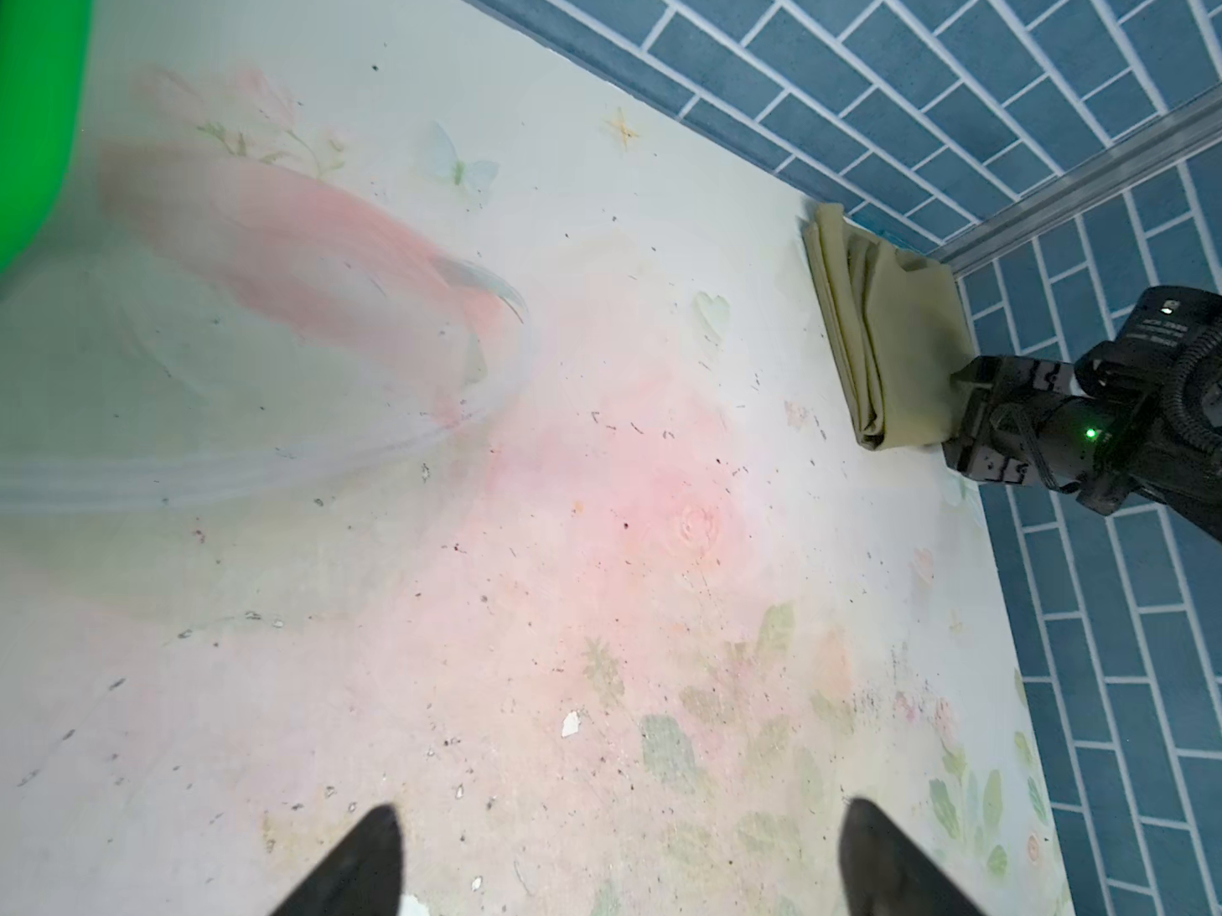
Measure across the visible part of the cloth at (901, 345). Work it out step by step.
Actual size: about 19.8 cm
Edge pixels: (871, 233), (928, 444)
Size in pixels = sqrt((928 - 871)^2 + (444 - 233)^2) = 219 px
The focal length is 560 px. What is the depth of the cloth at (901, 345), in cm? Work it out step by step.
Depth = focal length * actual size / size in pixels = 560 * 19.8 / 219 = 50.6 cm
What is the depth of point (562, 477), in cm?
30.5
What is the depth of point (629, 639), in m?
0.31
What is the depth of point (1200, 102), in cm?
51.9
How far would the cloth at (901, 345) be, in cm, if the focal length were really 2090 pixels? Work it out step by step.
Depth = focal length * actual size / size in pixels = 2090 * 19.8 / 219 = 189.0 cm
